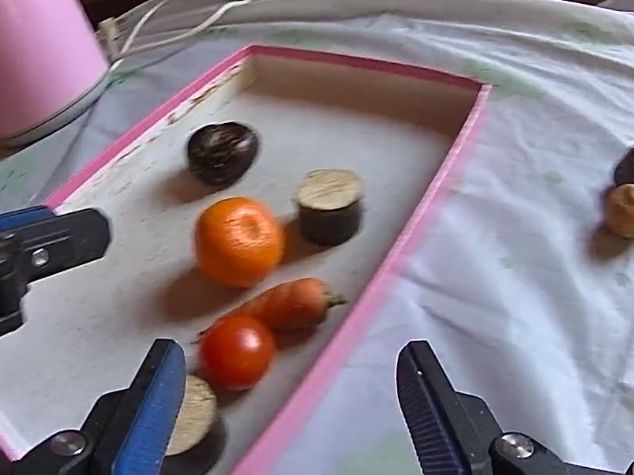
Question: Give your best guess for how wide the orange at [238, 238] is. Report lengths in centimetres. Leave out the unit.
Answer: 3.9

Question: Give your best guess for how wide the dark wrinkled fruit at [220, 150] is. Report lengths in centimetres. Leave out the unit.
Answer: 4.0

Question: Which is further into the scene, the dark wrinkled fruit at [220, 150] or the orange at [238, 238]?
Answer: dark wrinkled fruit

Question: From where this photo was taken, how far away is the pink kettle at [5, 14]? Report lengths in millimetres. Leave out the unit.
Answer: 345

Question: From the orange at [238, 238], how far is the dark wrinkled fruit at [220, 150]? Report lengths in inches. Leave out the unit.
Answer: 3.3

